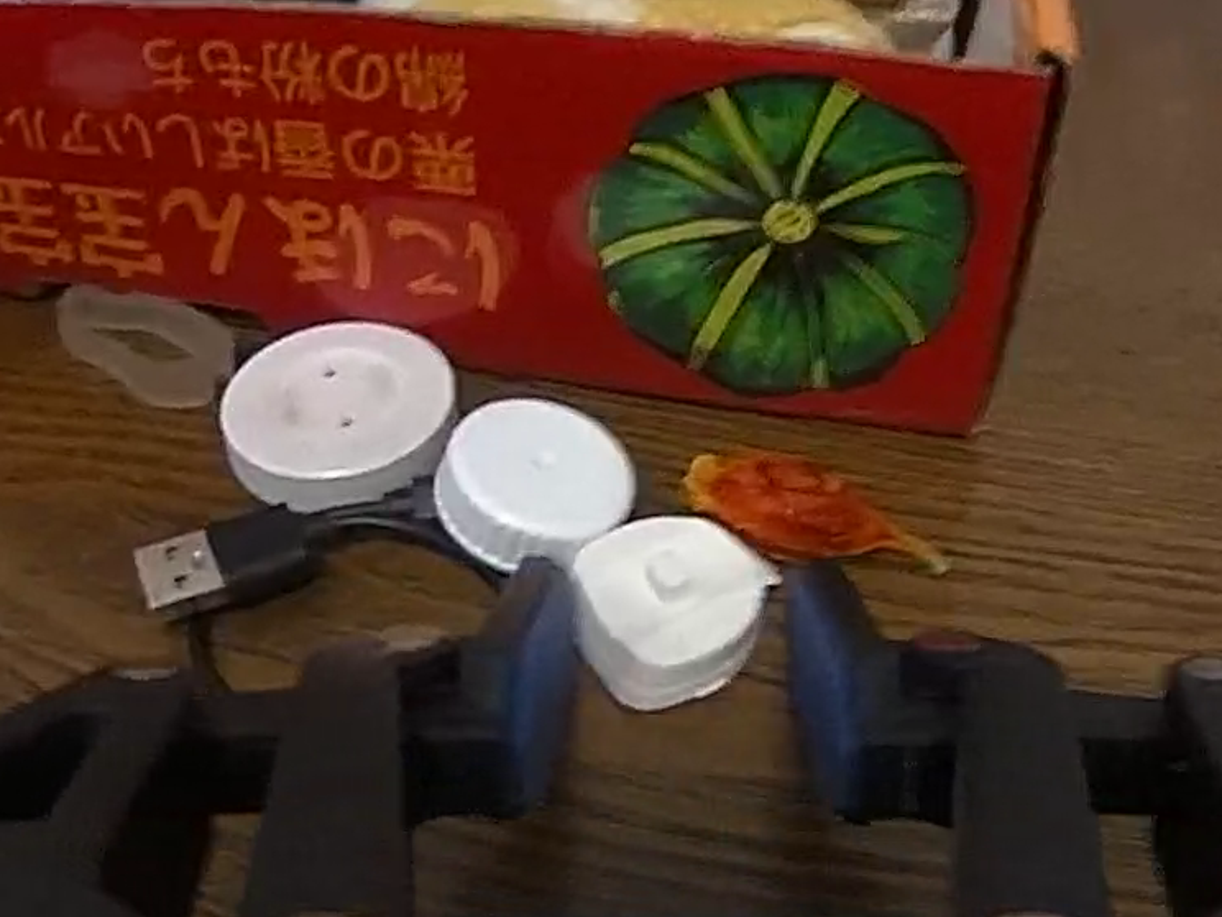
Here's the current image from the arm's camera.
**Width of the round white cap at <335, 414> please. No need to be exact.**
It measures about 4 centimeters.

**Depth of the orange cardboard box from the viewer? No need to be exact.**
About 19 centimeters.

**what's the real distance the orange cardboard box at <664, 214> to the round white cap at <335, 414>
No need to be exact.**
Around 6 centimeters, point to point.

